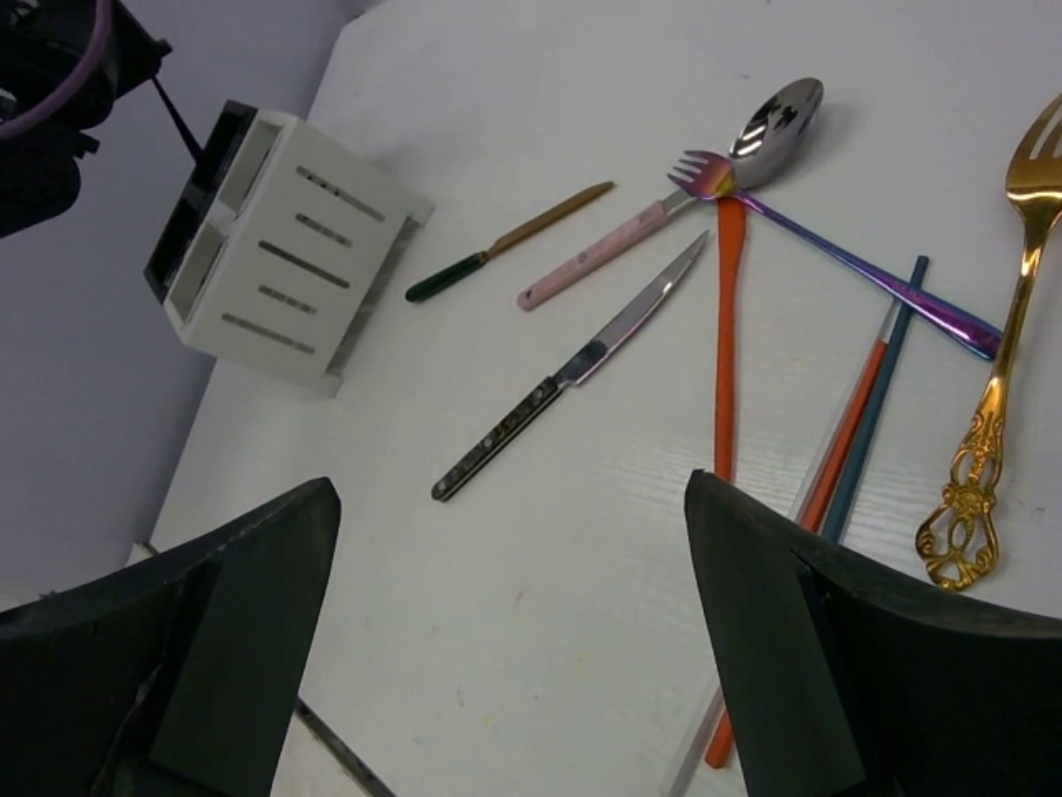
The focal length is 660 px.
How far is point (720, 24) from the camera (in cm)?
39.1
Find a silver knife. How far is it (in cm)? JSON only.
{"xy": [643, 306], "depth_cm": 36.0}
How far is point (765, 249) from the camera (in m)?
0.322
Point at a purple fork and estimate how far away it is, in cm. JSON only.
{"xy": [706, 173], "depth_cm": 34.4}
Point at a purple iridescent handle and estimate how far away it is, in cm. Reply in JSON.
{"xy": [974, 332], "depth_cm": 24.6}
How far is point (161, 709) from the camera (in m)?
0.078
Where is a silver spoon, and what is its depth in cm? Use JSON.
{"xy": [760, 150], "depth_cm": 31.7}
